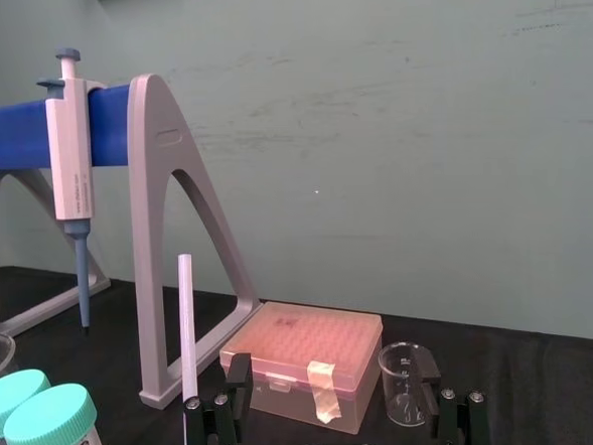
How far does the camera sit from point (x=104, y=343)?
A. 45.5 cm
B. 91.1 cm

A

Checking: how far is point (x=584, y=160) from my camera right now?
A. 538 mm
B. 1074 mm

A

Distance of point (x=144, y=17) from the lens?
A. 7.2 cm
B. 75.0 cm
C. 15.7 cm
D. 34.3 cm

B

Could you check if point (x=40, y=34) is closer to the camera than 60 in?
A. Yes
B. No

A

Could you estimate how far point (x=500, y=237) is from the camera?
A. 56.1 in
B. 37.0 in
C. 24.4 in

C

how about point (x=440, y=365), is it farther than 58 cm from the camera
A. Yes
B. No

B

